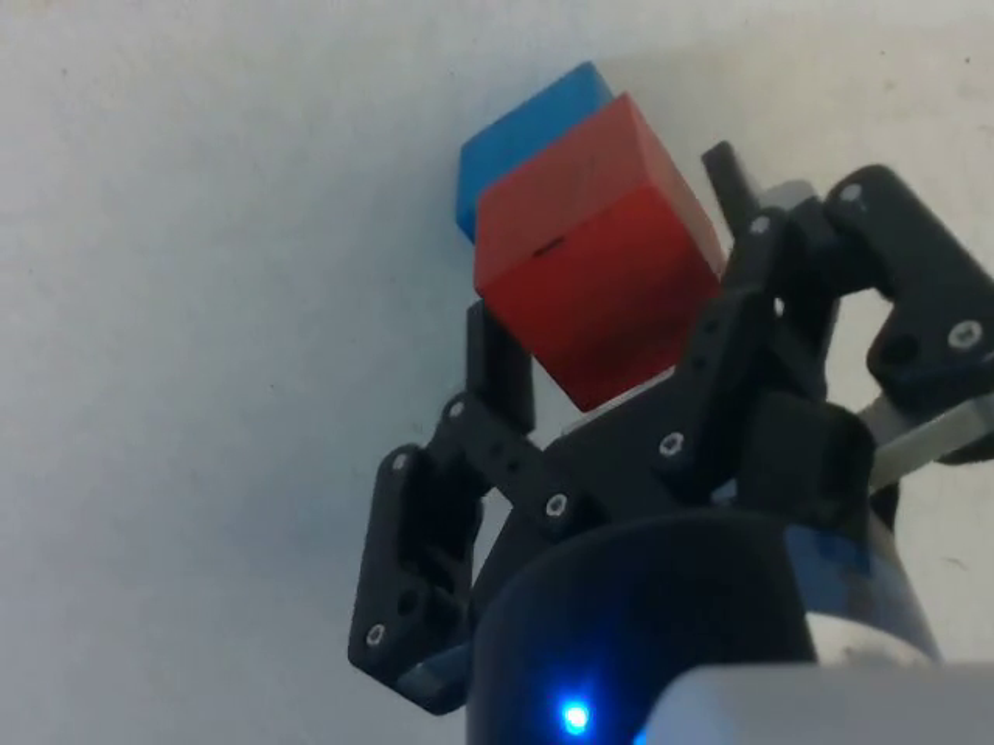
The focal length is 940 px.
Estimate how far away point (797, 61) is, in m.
0.29
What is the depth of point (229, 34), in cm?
28.8
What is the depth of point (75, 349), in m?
0.36
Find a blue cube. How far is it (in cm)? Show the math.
Location: (522, 132)
Edges: (457, 204), (593, 65)
Span in the image = sqrt((593 - 457)**2 + (204 - 65)**2) = 194 px
Physical span ~ 6.0 cm
Depth = focal length * physical span / span in the image = 940 * 6.0 / 194 = 29.1 cm
